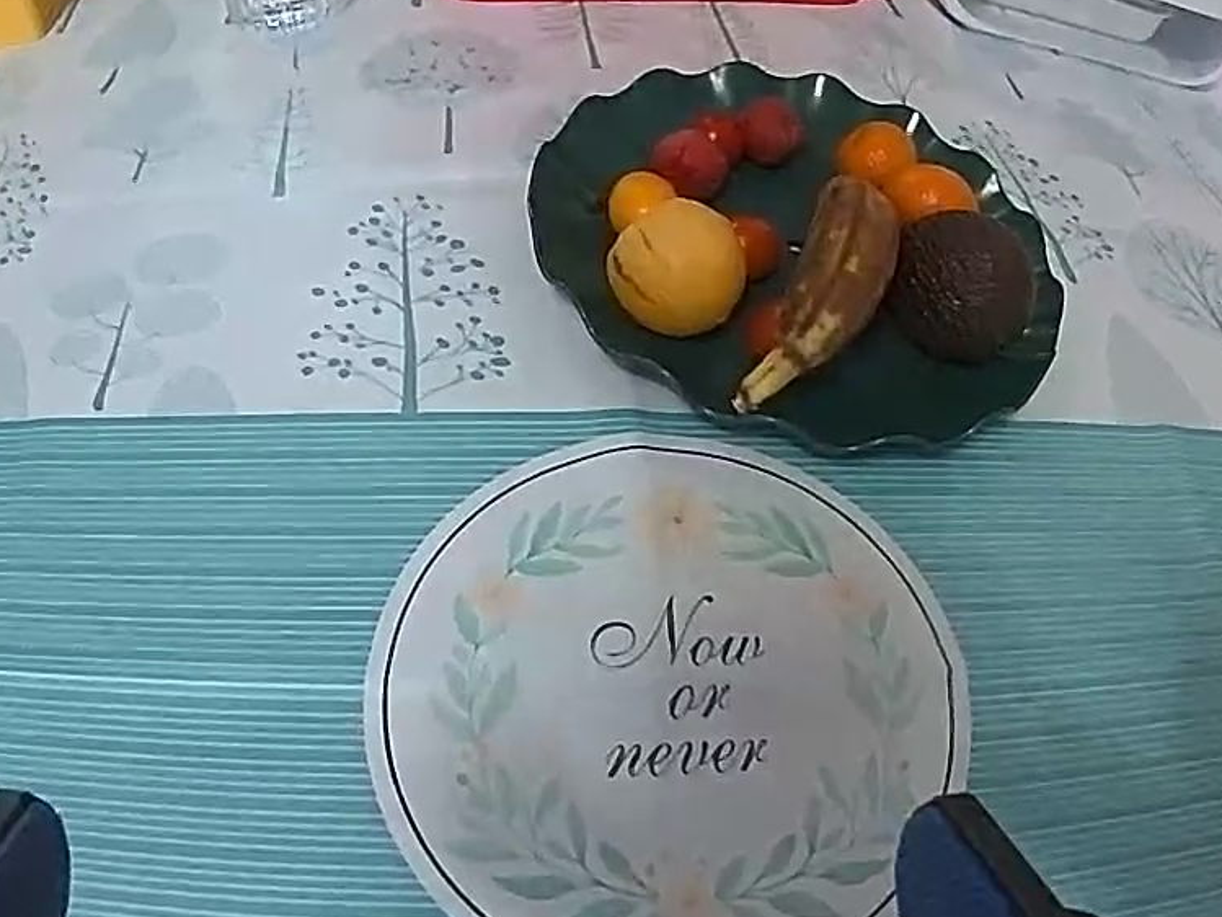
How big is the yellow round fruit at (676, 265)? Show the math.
Actual span ~ 5.1 cm
Edges: (642, 214), (716, 325)
Span in the image = sqrt((716 - 642)**2 + (325 - 214)**2) = 133 px
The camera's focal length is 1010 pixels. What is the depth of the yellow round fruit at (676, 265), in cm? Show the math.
Depth = focal length * actual span / span in the image = 1010 * 5.1 / 133 = 38.7 cm
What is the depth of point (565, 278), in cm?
38.4
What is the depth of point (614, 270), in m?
0.375
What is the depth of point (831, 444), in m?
0.343
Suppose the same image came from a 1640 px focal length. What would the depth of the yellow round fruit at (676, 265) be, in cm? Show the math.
Depth = focal length * actual span / span in the image = 1640 * 5.1 / 133 = 62.9 cm
